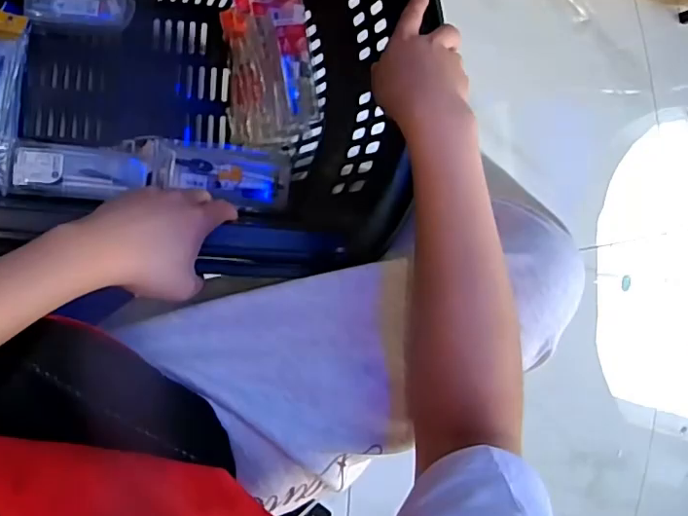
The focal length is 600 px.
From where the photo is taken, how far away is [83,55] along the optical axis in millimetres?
671

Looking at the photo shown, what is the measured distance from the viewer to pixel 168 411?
354 millimetres

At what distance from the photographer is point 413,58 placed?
0.403 m

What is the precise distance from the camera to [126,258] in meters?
0.351

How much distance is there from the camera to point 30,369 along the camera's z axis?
310 mm

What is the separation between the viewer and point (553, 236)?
44.0 cm

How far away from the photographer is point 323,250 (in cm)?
45.6

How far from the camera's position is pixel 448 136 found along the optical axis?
1.202 ft
